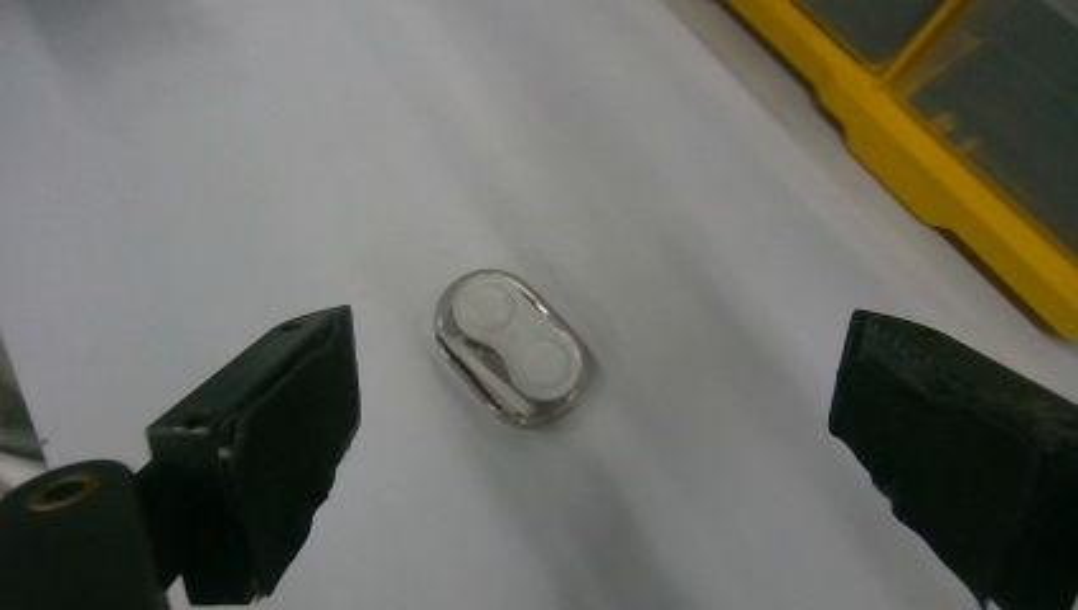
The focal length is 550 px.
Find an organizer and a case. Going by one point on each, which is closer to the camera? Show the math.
Organizer: pixel (967, 141), depth ~ 22.5 cm
Case: pixel (512, 346), depth ~ 20.4 cm
Comparison: 20.4 < 22.5
Answer: case
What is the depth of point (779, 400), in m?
0.220
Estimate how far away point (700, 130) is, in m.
0.264
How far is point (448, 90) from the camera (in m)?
0.266
